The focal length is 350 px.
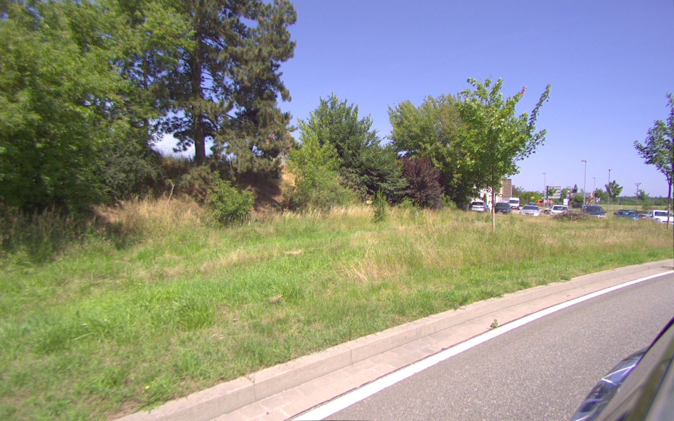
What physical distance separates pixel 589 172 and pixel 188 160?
2241 inches

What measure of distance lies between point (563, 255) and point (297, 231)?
28.4ft

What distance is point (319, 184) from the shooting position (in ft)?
63.6

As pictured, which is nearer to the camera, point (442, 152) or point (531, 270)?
point (531, 270)

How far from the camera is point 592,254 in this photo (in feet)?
35.0

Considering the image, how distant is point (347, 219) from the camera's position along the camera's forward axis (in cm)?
1559

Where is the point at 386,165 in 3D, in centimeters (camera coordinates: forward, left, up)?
(2433, -379, 273)

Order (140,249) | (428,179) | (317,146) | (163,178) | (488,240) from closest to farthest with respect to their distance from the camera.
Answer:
(140,249) → (488,240) → (163,178) → (317,146) → (428,179)

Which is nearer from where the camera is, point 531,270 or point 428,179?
point 531,270

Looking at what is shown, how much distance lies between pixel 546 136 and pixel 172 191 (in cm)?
1332

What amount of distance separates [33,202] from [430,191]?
23.9 metres

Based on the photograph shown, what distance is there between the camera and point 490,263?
27.0 ft

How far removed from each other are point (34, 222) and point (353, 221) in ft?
36.5

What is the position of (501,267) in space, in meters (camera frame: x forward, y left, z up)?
(7.76, -3.77, -1.30)

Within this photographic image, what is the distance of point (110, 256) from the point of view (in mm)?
7993

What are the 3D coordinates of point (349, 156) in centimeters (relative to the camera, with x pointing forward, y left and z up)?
(2438, -117, 333)

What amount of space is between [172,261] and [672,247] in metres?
16.2

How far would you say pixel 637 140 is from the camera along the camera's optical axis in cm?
2046

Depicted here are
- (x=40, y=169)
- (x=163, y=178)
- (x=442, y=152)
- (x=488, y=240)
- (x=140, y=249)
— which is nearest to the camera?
(x=40, y=169)

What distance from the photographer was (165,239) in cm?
974

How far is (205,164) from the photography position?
13.3 m

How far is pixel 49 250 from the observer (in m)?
7.29

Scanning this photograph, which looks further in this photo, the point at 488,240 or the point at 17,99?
the point at 488,240
